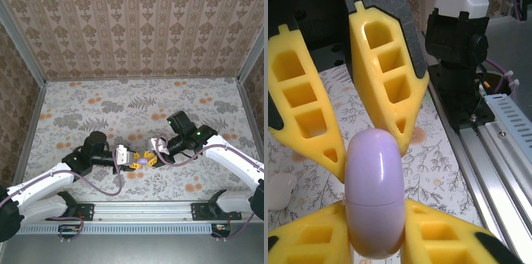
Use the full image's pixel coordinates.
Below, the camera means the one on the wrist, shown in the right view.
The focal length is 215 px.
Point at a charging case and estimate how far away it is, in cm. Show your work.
Position in the image: (278, 192)
Edges: (270, 209), (287, 173)
Size in the image = √((287 − 270)² + (209 − 173)²) = 40 px
True size ≈ 6.2 cm
Distance = focal length × true size / size in the image = 215 × 6.2 / 40 = 33.3 cm
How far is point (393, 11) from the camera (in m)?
0.09
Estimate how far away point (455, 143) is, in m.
0.34
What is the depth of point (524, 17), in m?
0.57
